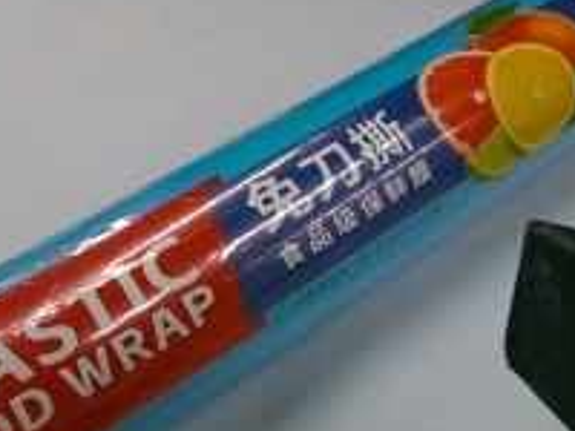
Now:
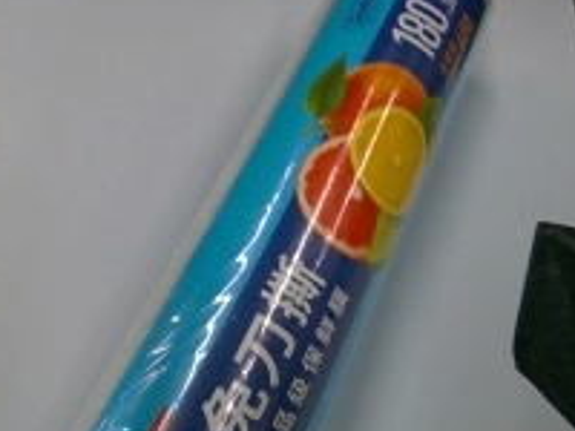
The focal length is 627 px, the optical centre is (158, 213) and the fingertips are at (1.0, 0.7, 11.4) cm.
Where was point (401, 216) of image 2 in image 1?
[523, 150]
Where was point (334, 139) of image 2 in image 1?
[477, 51]
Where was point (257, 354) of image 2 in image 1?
[319, 168]
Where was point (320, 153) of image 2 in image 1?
[457, 56]
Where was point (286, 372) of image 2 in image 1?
[340, 195]
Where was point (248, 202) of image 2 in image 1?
[370, 74]
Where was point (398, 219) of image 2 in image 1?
[519, 151]
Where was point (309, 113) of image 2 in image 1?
[462, 30]
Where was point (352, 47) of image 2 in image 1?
out of view
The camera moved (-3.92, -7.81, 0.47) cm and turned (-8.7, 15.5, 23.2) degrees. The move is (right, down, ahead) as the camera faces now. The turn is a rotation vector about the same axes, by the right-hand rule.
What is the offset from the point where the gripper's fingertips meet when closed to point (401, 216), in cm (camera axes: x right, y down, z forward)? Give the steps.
Match in image 1: (523, 150)
Lens distortion: small
Without the rotation = (523, 150) rotated by (8.7, -15.5, -23.2) degrees = (269, -34)
Parallax in y = -34 - 216 = -250 px
Pixels from centre = -34 - 213 = -247 px
Depth = (focal length * move down - pixels from centre * move ahead) / parallax = (627 * (-7.81) - (-247) * 0.47) / (-250) = (-4896.87 - (-116.09)) / (-250) = -4780.78 / (-250) = 19.1 cm
Right of the camera = (x - centre x) * depth / focal length = (401 - 158) * 19.1 / 627 = 7.4 cm
Down from the camera = (y - centre y) * depth / focal length = (216 - 213) * 19.1 / 627 = 0.1 cm
From the fingertips = (right, down, depth) - fingertips = (7.4, 0.1, 19.1) - (1.0, 0.7, 11.4) = (6.4, -0.6, 7.7) cm
Would closing now pinch that exact spot? no
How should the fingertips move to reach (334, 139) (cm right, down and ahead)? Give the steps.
Match in image 1: (477, 51)
Lens distortion: small
Without the rotation = (477, 51) rotated by (8.7, -15.5, -23.2) degrees = (199, -116)
Parallax in y = -116 - 139 = -255 px
Pixels from centre = -116 - 213 = -329 px
Depth = (focal length * move down - pixels from centre * move ahead) / parallax = (627 * (-7.81) - (-329) * 0.47) / (-255) = (-4896.87 - (-154.63)) / (-255) = -4742.24 / (-255) = 18.6 cm
Right of the camera = (x - centre x) * depth / focal length = (334 - 158) * 18.6 / 627 = 5.2 cm
Down from the camera = (y - centre y) * depth / focal length = (139 - 213) * 18.6 / 627 = -2.2 cm
From the fingertips = (right, down, depth) - fingertips = (5.2, -2.2, 18.6) - (1.0, 0.7, 11.4) = (4.2, -2.9, 7.2) cm
Would closing now pinch that exact spot? no
